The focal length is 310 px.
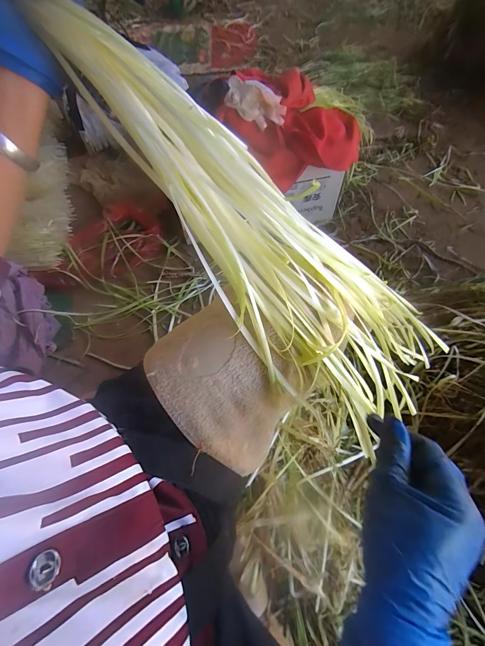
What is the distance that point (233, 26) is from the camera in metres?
1.63

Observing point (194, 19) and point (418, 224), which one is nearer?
point (418, 224)

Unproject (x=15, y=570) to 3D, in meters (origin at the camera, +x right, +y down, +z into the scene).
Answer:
(-0.105, 0.113, 0.149)

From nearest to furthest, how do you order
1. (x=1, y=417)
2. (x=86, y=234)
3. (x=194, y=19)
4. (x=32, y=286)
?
1. (x=1, y=417)
2. (x=32, y=286)
3. (x=86, y=234)
4. (x=194, y=19)

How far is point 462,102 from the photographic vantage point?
1.28 meters

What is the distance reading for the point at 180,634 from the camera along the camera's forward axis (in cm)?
17.7

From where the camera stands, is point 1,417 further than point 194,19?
No

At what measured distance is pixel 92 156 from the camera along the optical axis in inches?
38.44

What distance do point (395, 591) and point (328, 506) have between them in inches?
10.55

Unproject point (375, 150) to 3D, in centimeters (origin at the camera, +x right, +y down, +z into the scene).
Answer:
(45.7, -59.5, 100.5)

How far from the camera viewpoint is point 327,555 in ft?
1.30

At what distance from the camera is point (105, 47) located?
217 millimetres

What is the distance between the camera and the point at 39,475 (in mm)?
176

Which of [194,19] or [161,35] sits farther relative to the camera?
[194,19]

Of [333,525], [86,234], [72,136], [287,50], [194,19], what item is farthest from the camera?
[194,19]

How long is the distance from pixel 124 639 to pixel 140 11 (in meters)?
2.47

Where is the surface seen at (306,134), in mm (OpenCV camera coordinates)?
(144, -426, 658)

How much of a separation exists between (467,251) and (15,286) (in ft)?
3.75

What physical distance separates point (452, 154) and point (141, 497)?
132.3 cm

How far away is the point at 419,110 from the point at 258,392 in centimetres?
143.3

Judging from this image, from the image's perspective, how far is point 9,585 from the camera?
14.6 centimetres

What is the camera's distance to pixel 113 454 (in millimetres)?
209

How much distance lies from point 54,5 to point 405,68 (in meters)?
1.67
